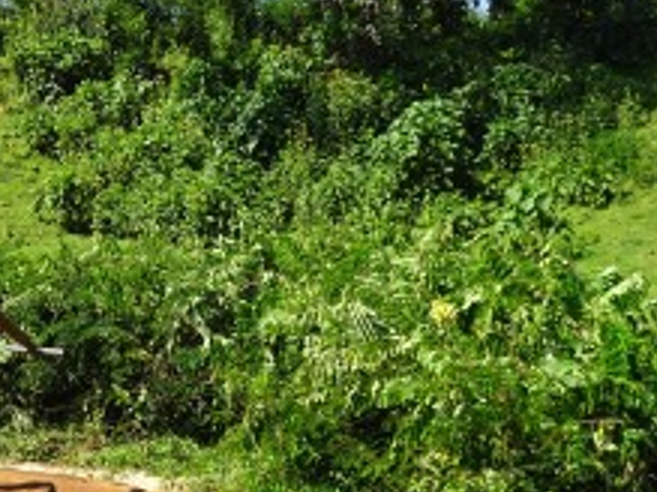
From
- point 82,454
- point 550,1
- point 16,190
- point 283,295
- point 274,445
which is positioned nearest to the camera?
point 274,445

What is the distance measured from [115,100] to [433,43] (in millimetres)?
4697

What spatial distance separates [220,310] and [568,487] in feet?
16.2

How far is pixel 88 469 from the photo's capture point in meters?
7.69

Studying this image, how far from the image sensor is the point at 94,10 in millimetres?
21677

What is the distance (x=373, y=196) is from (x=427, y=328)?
441 inches

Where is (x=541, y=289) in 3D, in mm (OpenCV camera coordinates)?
(709, 143, 4723)

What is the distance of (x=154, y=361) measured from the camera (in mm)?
8791

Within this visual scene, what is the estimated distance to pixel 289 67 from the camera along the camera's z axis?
1892 cm

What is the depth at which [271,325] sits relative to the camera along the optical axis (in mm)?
5088

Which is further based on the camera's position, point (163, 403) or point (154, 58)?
point (154, 58)

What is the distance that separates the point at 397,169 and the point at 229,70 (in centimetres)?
437

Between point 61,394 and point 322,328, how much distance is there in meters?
4.55

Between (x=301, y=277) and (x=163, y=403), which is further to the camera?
(x=163, y=403)

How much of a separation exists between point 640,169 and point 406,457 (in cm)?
1146

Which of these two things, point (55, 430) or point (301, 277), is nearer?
point (301, 277)

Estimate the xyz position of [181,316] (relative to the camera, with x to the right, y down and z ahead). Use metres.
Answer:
(-0.95, 0.45, 8.91)

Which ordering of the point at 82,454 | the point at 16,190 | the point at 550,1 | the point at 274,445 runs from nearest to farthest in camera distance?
the point at 274,445 → the point at 82,454 → the point at 16,190 → the point at 550,1

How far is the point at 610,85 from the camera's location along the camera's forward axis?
17.7 meters

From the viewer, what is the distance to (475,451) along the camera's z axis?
171 inches

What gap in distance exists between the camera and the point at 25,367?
8.86m

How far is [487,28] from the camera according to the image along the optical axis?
20.5m

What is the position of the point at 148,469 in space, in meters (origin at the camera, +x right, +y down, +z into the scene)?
(-1.01, 1.24, 7.75)
